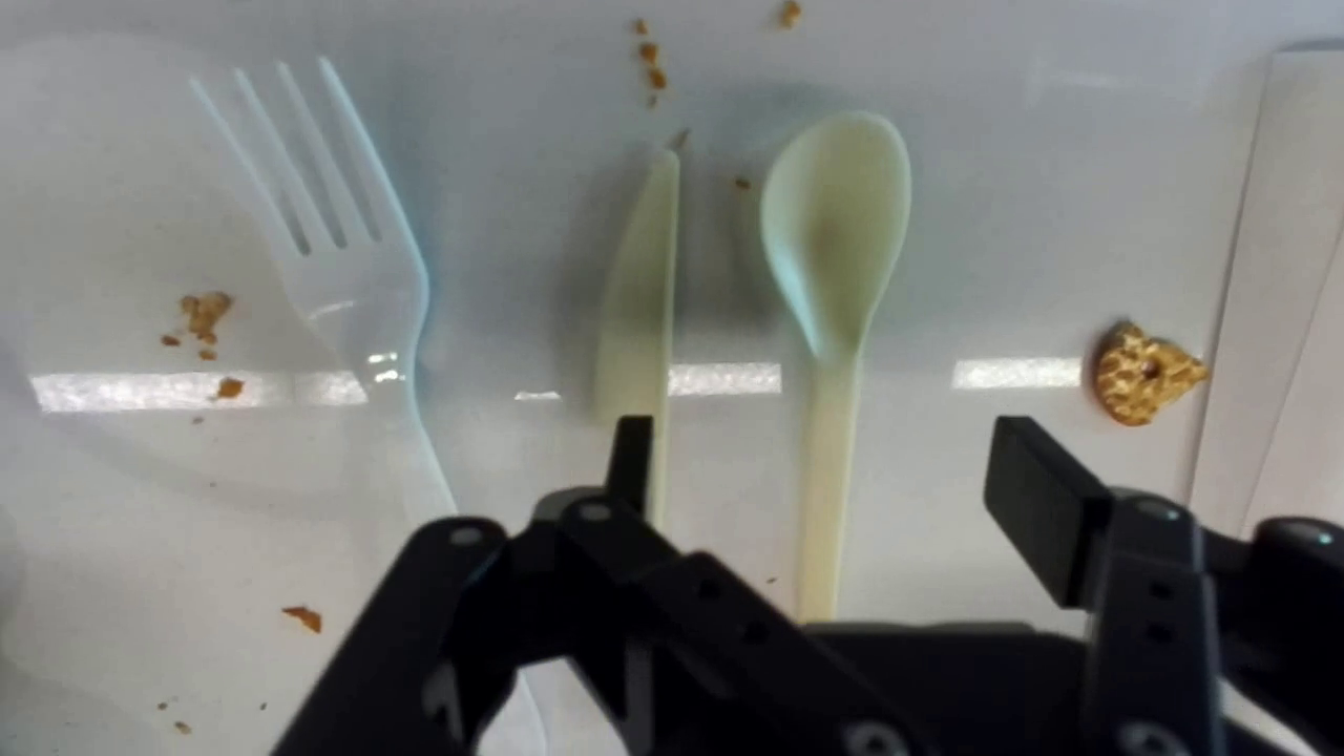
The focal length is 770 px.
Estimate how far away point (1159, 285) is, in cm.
20.9
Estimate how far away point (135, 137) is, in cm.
14.1
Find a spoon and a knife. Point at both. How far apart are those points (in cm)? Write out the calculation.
Spoon: at (836, 368), depth ≈ 19.0 cm
Knife: at (643, 326), depth ≈ 17.6 cm
Difference across the image ≈ 4.8 cm
Depth difference = 19.0 − 17.6 = 1.4 cm
Distance = √(difference across the image² + depth difference²) = √(4.8² + 1.4²) = 5.0 cm
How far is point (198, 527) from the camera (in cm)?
16.7
